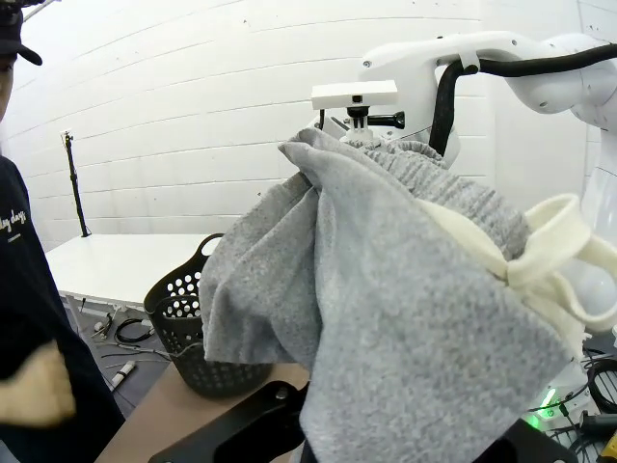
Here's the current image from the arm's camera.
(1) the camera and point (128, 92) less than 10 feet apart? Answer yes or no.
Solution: yes
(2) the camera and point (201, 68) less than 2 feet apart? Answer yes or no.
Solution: no
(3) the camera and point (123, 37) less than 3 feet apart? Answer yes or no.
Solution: no
